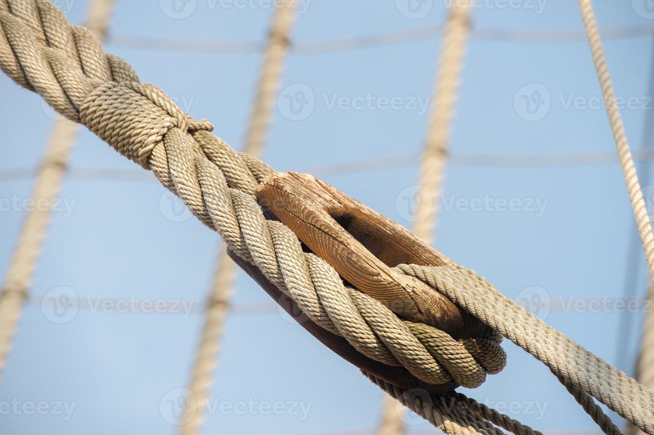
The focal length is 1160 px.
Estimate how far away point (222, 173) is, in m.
0.93
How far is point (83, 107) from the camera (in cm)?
96.1
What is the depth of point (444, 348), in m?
0.84
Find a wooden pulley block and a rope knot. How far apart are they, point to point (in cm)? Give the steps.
Wooden pulley block: at (360, 264), depth ≈ 85.0 cm
Rope knot: at (134, 118), depth ≈ 94.6 cm
Difference across the image ≈ 21.4 cm
Depth difference = 94.6 - 85.0 = 9.6 cm
Straight-line distance = sqrt(difference across the image^2 + depth difference^2) = sqrt(21.4^2 + 9.6^2) = 23.5 cm
